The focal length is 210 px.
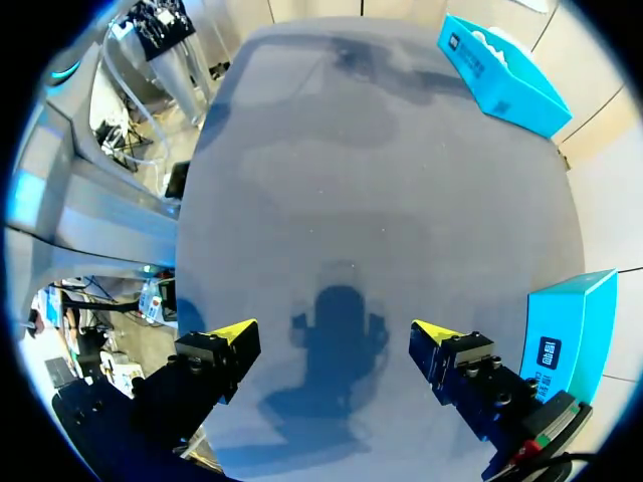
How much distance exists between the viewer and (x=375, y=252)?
0.956 feet

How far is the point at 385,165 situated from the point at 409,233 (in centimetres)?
11.5

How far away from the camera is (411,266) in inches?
11.26

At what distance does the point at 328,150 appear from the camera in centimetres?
32.0

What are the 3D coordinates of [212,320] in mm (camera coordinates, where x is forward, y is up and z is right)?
(284, -119, -198)

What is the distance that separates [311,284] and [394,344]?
146mm

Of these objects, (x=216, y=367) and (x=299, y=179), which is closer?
(x=216, y=367)

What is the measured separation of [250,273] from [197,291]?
4.33 inches

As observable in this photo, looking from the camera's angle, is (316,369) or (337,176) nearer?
(316,369)

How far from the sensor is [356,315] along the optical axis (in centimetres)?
27.9

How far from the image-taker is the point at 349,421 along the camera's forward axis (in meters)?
0.251

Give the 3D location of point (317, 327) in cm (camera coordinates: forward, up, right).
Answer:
(27.9, -11.2, -2.4)

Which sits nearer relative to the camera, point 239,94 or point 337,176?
point 337,176

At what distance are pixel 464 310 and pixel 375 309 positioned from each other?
14.4 centimetres

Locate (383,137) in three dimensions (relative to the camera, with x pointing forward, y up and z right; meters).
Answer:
(0.321, 0.188, 0.082)

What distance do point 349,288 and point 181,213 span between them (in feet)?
1.086

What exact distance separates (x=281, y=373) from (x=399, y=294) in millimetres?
209

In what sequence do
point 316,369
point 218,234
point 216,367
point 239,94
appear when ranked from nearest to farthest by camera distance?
point 216,367
point 316,369
point 218,234
point 239,94

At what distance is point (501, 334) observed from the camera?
0.259 metres

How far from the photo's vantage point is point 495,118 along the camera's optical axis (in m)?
0.325

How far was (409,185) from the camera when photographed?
0.305m

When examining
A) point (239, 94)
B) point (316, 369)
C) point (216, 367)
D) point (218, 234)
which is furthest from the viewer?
point (239, 94)

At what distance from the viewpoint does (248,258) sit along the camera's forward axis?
29.8cm
